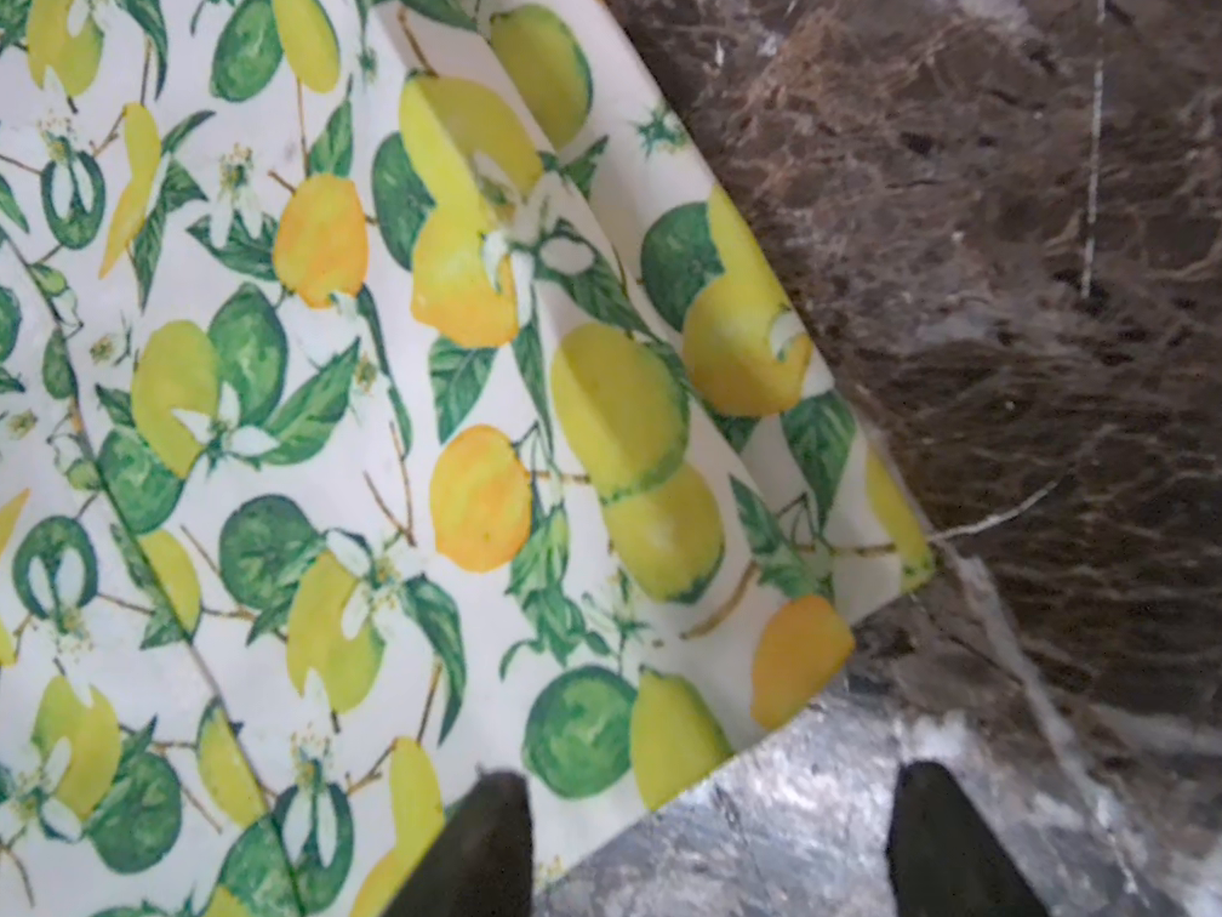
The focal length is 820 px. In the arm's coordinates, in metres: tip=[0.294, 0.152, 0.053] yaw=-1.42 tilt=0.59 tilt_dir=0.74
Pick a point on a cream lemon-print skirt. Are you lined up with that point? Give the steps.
Cream lemon-print skirt: at (314, 456)
Where the gripper would land: (743, 756)
Offset right in the image ≈ -0.085 m
Offset up in the image ≈ 0.033 m
Image right, in the arm's axes = (cos(yaw), sin(yaw)) = (cos(-1.42), sin(-1.42)) = (0.150, -0.989)
Image up, in the arm's axes = (-sin(yaw), cos(yaw)) = (0.989, 0.150)
Move = offset right * image right + offset up * image up = -0.085 * (0.150, -0.989) + 0.033 * (0.989, 0.150) = (0.020, 0.089) m
New position = tip + move = (0.294, 0.152) + (0.020, 0.089) = (0.314, 0.241) m
Distance to move = sqrt(0.020^2 + 0.089^2) = 0.091 m
Lined up (within 0.02 m)? 0.091 >= 0.02, so no
